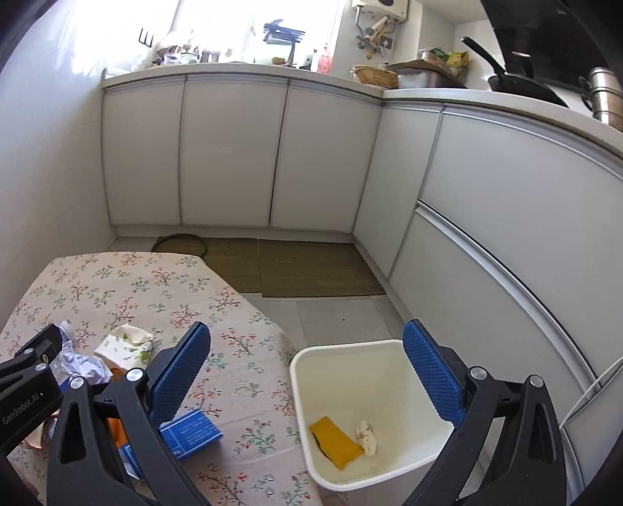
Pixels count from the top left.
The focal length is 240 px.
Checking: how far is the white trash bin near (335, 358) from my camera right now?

36.4 centimeters

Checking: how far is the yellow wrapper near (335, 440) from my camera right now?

41.2 centimeters

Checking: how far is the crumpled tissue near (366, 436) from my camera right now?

42.0 centimeters

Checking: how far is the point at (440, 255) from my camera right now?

58.7 centimeters

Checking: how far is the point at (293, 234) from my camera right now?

112.9 centimeters

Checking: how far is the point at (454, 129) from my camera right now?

49.6 centimeters

